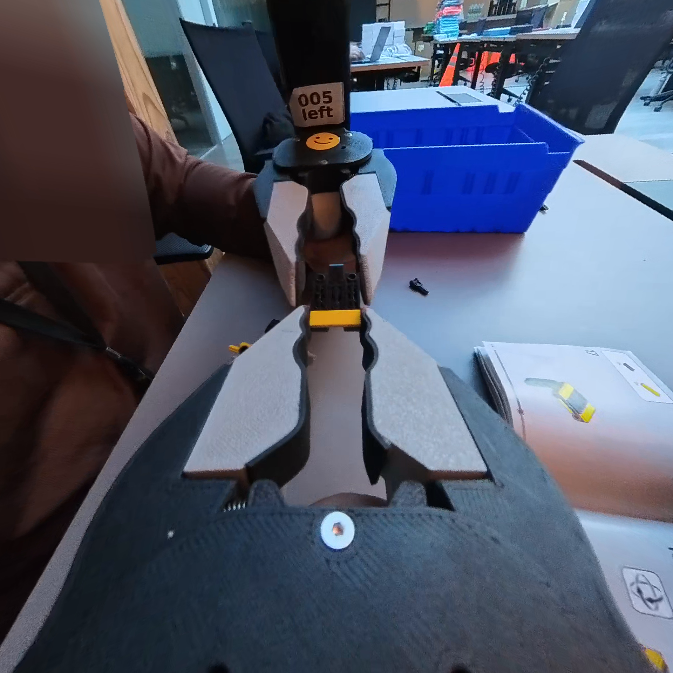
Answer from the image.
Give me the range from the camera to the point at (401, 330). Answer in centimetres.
26.3 cm

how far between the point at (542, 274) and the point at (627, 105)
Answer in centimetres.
115.0 cm

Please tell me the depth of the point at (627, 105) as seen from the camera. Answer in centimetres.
90.7 cm

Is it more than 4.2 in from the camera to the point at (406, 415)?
no

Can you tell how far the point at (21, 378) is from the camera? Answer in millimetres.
212 mm

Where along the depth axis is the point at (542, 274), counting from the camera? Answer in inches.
12.0 in

